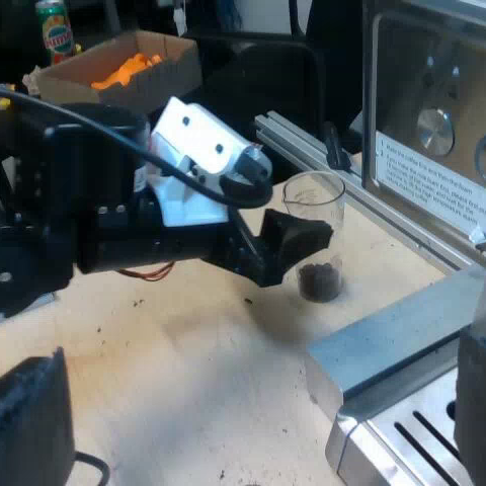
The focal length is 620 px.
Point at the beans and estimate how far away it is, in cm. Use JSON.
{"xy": [321, 278], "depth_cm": 54.9}
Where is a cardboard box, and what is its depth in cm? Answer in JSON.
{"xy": [160, 89], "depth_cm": 103.4}
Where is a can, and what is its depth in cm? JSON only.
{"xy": [53, 27], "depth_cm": 110.7}
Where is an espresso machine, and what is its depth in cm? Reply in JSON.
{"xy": [452, 153], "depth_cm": 23.4}
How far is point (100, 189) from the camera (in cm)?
35.7
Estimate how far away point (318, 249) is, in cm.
48.0
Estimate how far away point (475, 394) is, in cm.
10.1
